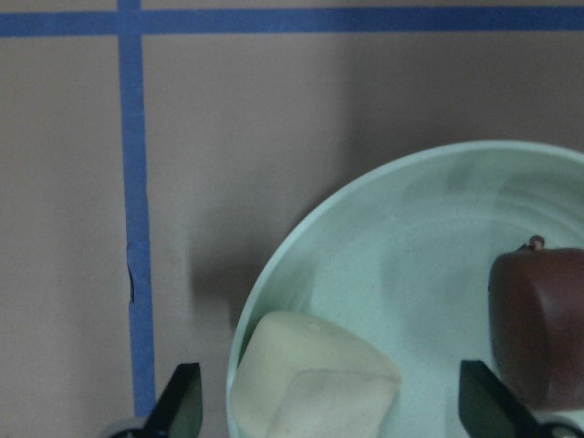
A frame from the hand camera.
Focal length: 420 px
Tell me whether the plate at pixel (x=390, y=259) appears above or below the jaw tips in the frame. above
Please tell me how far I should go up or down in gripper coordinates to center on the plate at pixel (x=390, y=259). up by 3.9 centimeters
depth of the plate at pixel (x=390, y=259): around 18.0 centimeters
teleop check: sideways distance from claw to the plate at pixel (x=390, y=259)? right by 2.8 centimeters
